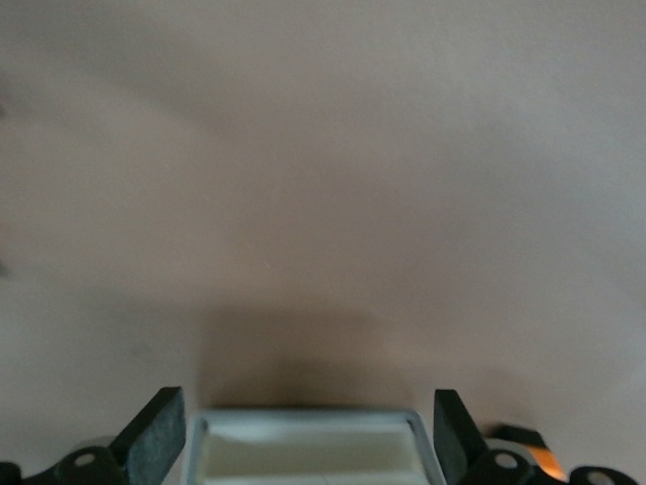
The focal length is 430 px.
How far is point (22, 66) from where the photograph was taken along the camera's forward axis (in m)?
0.307

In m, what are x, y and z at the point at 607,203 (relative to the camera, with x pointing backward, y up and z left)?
(-0.407, 0.038, -0.278)

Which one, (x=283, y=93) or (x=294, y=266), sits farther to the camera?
(x=294, y=266)

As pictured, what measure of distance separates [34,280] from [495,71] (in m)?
0.441

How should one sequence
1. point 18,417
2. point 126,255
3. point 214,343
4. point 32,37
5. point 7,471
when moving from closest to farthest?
point 7,471
point 32,37
point 126,255
point 214,343
point 18,417

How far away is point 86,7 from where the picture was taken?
291mm

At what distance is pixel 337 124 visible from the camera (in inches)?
13.63

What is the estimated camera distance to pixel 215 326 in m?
0.447

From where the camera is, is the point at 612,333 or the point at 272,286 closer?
the point at 272,286

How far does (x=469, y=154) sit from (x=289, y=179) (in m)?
0.157

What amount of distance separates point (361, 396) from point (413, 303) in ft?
0.508

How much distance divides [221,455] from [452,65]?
1.513 feet

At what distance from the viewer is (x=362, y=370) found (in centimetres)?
50.4

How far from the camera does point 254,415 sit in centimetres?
51.1

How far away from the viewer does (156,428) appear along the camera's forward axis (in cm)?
13.0

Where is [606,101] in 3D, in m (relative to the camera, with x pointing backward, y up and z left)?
(-0.353, 0.119, -0.239)

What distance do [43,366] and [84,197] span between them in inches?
8.55

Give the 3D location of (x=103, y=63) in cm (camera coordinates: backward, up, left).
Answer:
(-31.0, 12.7, 15.6)

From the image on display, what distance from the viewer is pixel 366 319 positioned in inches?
18.15

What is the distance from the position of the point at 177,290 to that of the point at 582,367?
506 mm

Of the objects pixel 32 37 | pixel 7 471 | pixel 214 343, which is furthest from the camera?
pixel 214 343

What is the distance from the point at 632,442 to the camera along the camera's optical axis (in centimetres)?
64.4

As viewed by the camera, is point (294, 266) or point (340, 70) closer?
point (340, 70)
